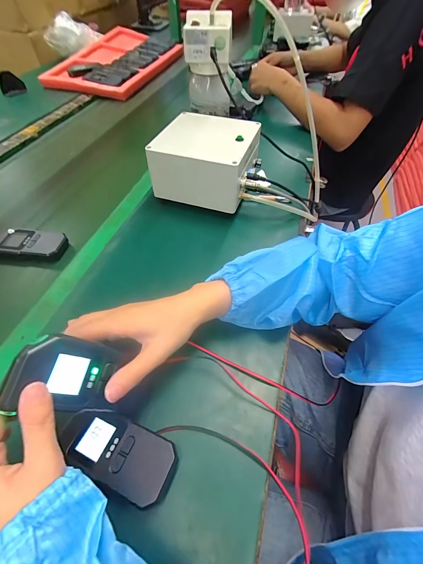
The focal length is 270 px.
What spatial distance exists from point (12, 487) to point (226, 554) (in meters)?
0.181

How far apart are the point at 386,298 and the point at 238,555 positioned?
281mm

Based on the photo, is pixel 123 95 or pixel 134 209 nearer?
pixel 134 209

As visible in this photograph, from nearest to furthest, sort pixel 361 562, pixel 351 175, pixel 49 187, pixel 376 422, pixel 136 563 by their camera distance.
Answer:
pixel 136 563, pixel 361 562, pixel 376 422, pixel 49 187, pixel 351 175

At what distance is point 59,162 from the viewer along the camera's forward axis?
0.646 meters

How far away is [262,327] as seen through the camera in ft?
1.138

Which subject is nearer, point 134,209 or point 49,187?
point 134,209

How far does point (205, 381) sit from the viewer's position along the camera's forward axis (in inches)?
12.60

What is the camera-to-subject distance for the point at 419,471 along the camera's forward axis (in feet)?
0.798

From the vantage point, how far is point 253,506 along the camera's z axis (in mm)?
251

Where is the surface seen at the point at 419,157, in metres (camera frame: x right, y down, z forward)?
(1.130, -0.679, 1.480)

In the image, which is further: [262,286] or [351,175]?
[351,175]

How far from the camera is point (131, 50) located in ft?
3.327

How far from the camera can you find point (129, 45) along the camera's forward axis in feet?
3.406

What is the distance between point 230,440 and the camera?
0.925 ft

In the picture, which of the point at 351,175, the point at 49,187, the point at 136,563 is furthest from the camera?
the point at 351,175

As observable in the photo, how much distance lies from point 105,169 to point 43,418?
0.709m

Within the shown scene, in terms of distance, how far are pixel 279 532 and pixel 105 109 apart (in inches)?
42.06

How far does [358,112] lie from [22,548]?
0.846 meters

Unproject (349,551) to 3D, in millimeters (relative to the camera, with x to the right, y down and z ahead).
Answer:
(128, 249, 252)

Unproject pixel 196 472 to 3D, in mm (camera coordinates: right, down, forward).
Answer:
(-15, 186, 265)

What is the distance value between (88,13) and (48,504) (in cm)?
164.7

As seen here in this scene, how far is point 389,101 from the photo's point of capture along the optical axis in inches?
25.74
